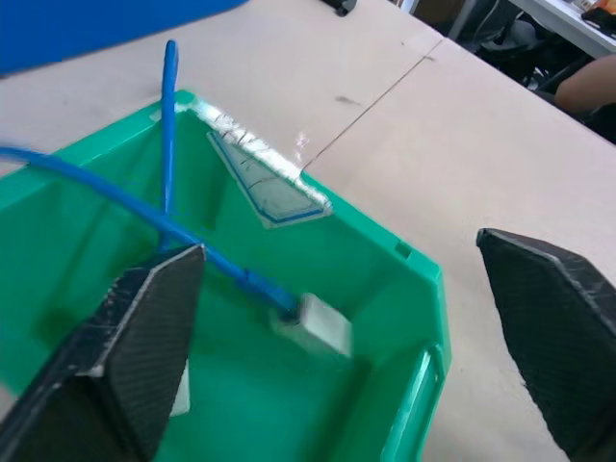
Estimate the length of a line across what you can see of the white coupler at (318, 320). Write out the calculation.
Real size: about 2.6 cm
Endpoints: (301, 347), (329, 305)
Apparent size = sqrt((329 - 301)^2 + (347 - 305)^2) = 50 px
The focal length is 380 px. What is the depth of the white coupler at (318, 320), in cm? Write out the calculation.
Depth = focal length * real size / apparent size = 380 * 2.6 / 50 = 19.8 cm
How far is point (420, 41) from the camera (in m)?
0.515
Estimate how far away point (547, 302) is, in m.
0.070
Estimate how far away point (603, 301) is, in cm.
6.2
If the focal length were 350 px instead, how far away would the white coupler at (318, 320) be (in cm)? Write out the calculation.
Depth = focal length * real size / apparent size = 350 * 2.6 / 50 = 18.2 cm
